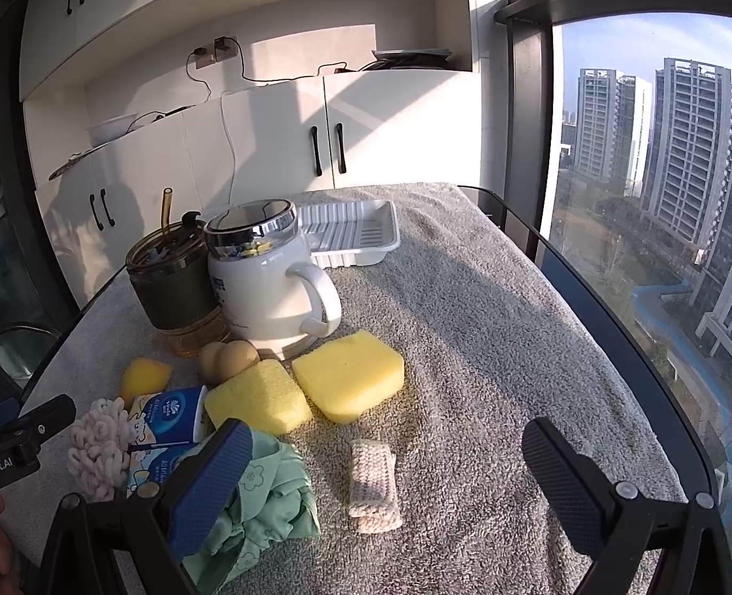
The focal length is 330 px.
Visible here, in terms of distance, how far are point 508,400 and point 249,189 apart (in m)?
0.811

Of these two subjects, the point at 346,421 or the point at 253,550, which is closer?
the point at 253,550

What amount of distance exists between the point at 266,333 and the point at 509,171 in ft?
2.422

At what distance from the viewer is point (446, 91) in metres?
0.678

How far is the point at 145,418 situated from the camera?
0.193m

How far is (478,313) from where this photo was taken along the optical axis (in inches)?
11.94

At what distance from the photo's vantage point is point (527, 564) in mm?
116

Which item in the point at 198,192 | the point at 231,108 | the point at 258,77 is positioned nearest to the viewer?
the point at 231,108

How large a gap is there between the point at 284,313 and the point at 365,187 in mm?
535

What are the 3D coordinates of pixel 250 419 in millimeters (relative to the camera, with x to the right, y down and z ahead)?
(-76, 78, 193)

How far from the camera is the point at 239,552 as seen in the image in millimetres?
117

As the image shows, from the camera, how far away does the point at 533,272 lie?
36.2cm

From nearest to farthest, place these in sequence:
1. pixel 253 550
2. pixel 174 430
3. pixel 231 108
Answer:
pixel 253 550 → pixel 174 430 → pixel 231 108

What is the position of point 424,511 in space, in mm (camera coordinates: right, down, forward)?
(32, 121, 155)

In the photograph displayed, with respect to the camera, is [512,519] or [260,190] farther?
[260,190]

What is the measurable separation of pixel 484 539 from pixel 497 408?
9.8 cm

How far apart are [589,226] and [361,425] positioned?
0.911m

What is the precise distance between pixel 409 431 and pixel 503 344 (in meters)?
0.119

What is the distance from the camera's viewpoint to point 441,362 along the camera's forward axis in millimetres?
252

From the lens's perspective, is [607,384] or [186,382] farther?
[186,382]

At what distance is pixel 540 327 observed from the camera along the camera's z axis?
0.274 meters

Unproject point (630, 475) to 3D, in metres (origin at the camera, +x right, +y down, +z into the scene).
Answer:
(0.176, 0.115, 0.141)

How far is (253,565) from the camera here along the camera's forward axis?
0.121 metres
